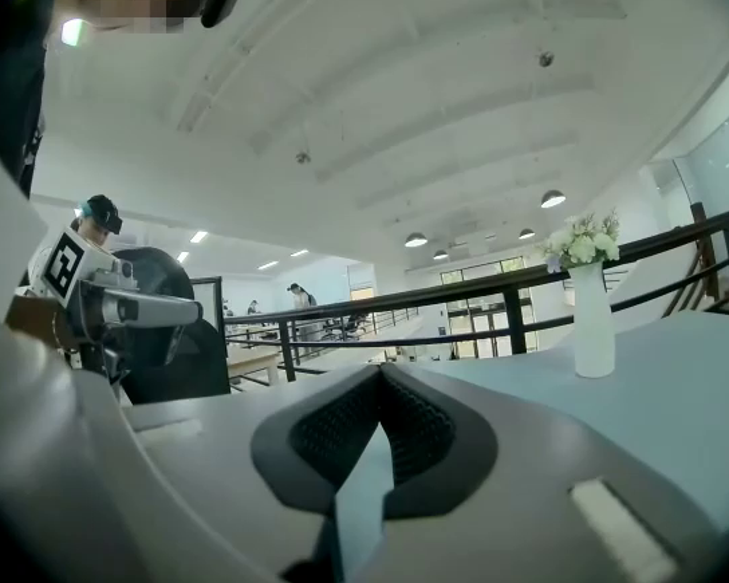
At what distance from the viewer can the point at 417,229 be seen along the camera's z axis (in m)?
6.261

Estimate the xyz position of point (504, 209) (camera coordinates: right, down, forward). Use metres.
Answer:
(4.512, -2.566, 5.324)

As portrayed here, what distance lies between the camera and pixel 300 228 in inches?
163.53

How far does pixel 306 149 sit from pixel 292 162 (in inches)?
17.01

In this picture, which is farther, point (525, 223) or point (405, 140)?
point (525, 223)

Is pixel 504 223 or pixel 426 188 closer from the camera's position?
pixel 426 188

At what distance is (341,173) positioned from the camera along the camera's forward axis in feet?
12.954

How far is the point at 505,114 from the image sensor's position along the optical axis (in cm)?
231.0

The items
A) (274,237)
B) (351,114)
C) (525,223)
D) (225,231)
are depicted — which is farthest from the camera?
(525,223)

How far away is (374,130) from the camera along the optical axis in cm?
287.2

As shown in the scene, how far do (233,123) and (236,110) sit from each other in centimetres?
26.0

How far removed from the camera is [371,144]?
318.9 cm

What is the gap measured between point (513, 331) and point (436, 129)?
12.049ft

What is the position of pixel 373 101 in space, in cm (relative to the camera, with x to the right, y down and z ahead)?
(7.4, -280.1, 225.3)

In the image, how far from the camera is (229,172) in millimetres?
2632

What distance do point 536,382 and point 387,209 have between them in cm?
571.2

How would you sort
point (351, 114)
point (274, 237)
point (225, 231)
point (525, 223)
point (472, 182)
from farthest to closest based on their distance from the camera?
1. point (525, 223)
2. point (472, 182)
3. point (274, 237)
4. point (225, 231)
5. point (351, 114)

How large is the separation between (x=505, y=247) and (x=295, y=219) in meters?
6.623

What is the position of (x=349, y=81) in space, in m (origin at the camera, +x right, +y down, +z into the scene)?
(-0.265, -2.694, 1.827)

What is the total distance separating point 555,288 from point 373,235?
6.660m

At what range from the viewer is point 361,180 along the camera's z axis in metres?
4.260

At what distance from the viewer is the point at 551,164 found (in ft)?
10.813

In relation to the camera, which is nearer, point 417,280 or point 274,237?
point 274,237
